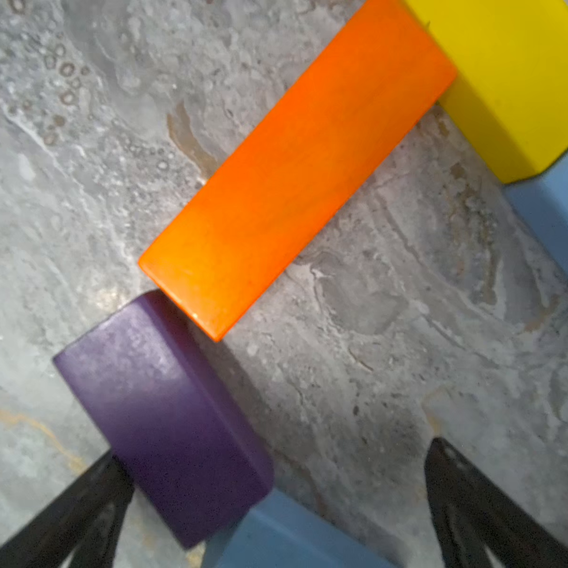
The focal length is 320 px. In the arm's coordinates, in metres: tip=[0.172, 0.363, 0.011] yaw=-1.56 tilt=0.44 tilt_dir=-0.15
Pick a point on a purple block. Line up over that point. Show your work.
Purple block: pixel (138, 373)
Where the gripper would land: (284, 450)
Error right in the picture ≈ -0.039 m
Error up in the picture ≈ 0.028 m
Picture right, in the arm's axes = (cos(yaw), sin(yaw)) = (cos(-1.56), sin(-1.56)) = (0.011, -1.000)
Picture up, in the arm's axes = (-sin(yaw), cos(yaw)) = (1.000, 0.011)
Move = error right · picture right + error up · picture up = -0.039 · (0.011, -1.000) + 0.028 · (1.000, 0.011) = (0.028, 0.039) m
Goal = tip + move = (0.172, 0.363) + (0.028, 0.039) = (0.200, 0.402) m
Length of the move = √(0.028² + 0.039²) = 0.048 m
Lined up to begin with (within 0.02 m)? 0.048 ≥ 0.02, so no
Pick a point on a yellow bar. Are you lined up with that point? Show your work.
Yellow bar: pixel (539, 84)
Where the gripper would land: (284, 450)
Error right in the picture ≈ 0.063 m
Error up in the picture ≈ 0.097 m
Picture right, in the arm's axes = (cos(yaw), sin(yaw)) = (cos(-1.56), sin(-1.56)) = (0.011, -1.000)
Picture up, in the arm's axes = (-sin(yaw), cos(yaw)) = (1.000, 0.011)
Move = error right · picture right + error up · picture up = 0.063 · (0.011, -1.000) + 0.097 · (1.000, 0.011) = (0.098, -0.062) m
Goal = tip + move = (0.172, 0.363) + (0.098, -0.062) = (0.270, 0.301) m
Length of the move = √(0.098² + (-0.062)²) = 0.116 m
Lined up (within 0.02 m)? 0.116 ≥ 0.02, so no
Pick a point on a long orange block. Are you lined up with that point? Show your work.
Long orange block: pixel (381, 74)
Where the gripper would land: (284, 450)
Error right in the picture ≈ 0.022 m
Error up in the picture ≈ 0.099 m
Picture right, in the arm's axes = (cos(yaw), sin(yaw)) = (cos(-1.56), sin(-1.56)) = (0.011, -1.000)
Picture up, in the arm's axes = (-sin(yaw), cos(yaw)) = (1.000, 0.011)
Move = error right · picture right + error up · picture up = 0.022 · (0.011, -1.000) + 0.099 · (1.000, 0.011) = (0.099, -0.021) m
Goal = tip + move = (0.172, 0.363) + (0.099, -0.021) = (0.271, 0.342) m
Length of the move = √(0.099² + (-0.021)²) = 0.101 m
Lined up (within 0.02 m)? 0.101 ≥ 0.02, so no
